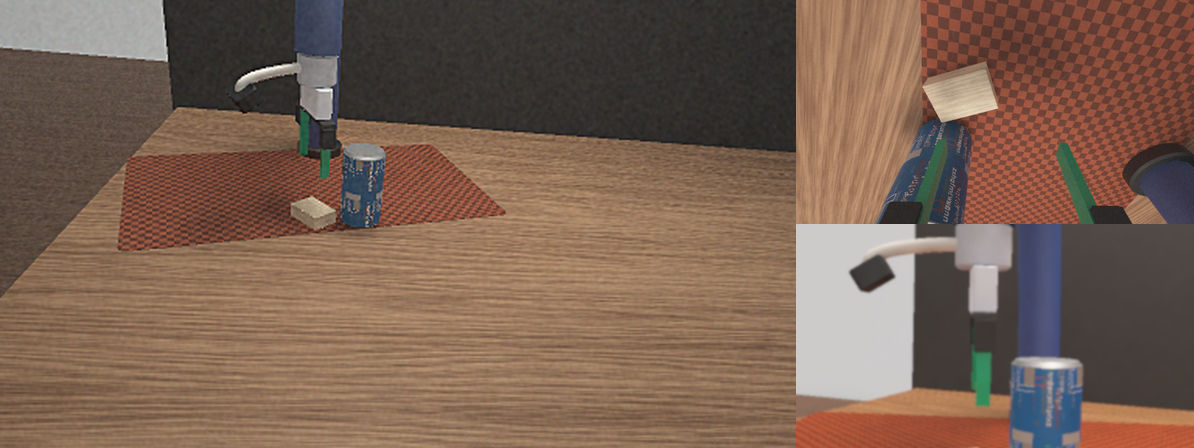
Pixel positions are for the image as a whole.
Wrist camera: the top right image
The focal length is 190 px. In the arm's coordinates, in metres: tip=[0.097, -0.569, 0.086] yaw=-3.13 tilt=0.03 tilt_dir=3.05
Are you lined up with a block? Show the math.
Block: at (961, 92)
Spot straight below the gripper: (998, 99)
Error right in the picture ≈ -0.036 m
Error up in the picture ≈ 0.019 m
Picture right, in the arm's axes = (cos(yaw), sin(yaw)) = (cos(-3.13), sin(-3.13)) = (-1.000, -0.012)
Picture up, in the arm's axes = (-sin(yaw), cos(yaw)) = (0.012, -1.000)
Move = error right · picture right + error up · picture up = -0.036 · (-1.000, -0.012) + 0.019 · (0.012, -1.000) = (0.036, -0.019) m
Target = tip + move = (0.097, -0.569) + (0.036, -0.019) = (0.133, -0.588) m
Distance to move = √(0.036² + (-0.019)²) = 0.041 m
Lined up (within 0.02 m)? 0.041 ≥ 0.02, so no
